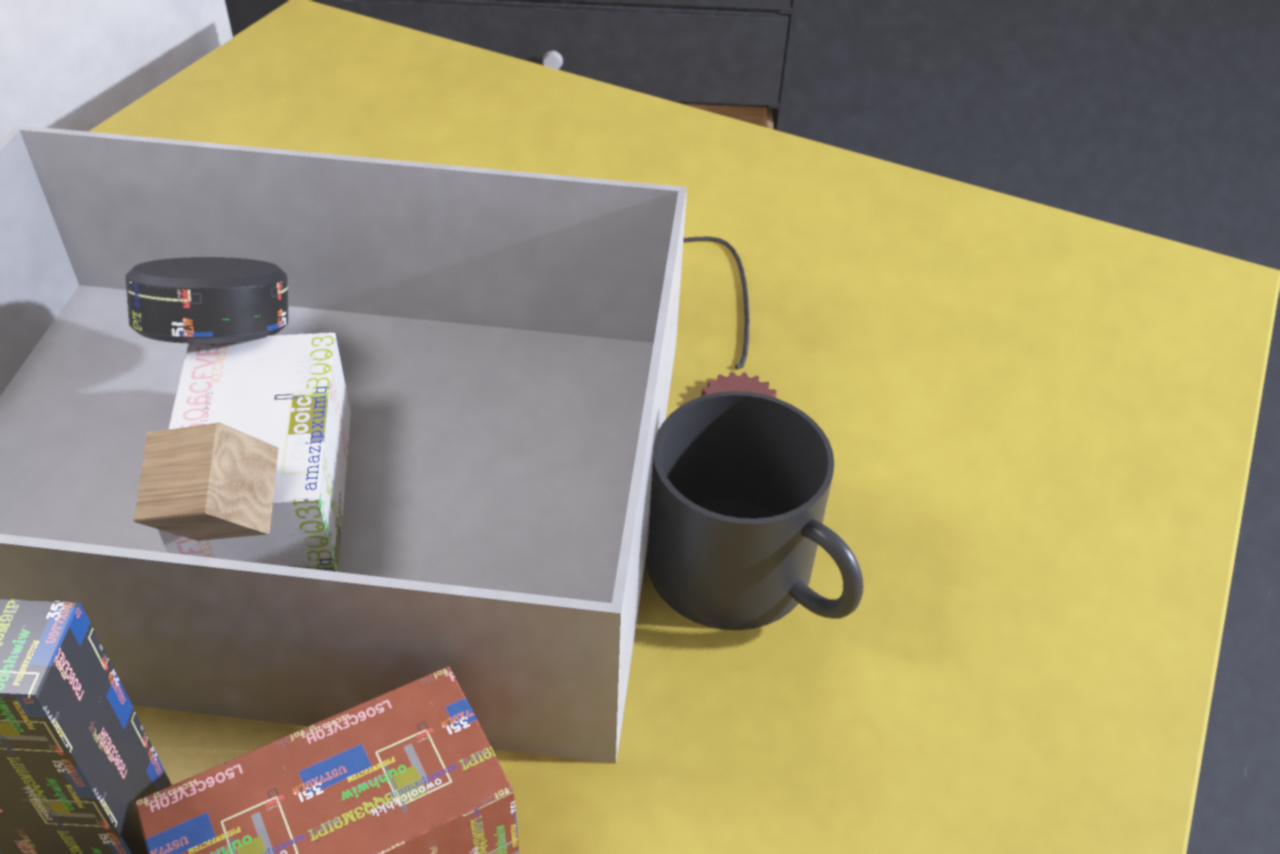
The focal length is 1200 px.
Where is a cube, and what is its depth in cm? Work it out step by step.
Pixel: (207, 482)
Edges: (141, 473), (273, 488)
Size in the image = sqrt((273 - 141)**2 + (488 - 473)**2) = 133 px
Real size ~ 5.9 cm
Depth = focal length * real size / size in the image = 1200 * 5.9 / 133 = 53.2 cm
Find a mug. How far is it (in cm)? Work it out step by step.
Pixel: (745, 480)
Edges: (734, 391), (761, 626)
Size in the image = sqrt((761 - 734)**2 + (626 - 391)**2) = 237 px
Real size ~ 12.2 cm
Depth = focal length * real size / size in the image = 1200 * 12.2 / 237 = 61.8 cm
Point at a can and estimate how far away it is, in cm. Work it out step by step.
Pixel: (207, 300)
Edges: (127, 300), (287, 300)
Size in the image = 287 - 127 = 160 px
Real size ~ 8.2 cm
Depth = focal length * real size / size in the image = 1200 * 8.2 / 160 = 61.5 cm
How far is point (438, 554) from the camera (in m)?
0.643
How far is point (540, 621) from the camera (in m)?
0.488
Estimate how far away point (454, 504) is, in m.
0.668
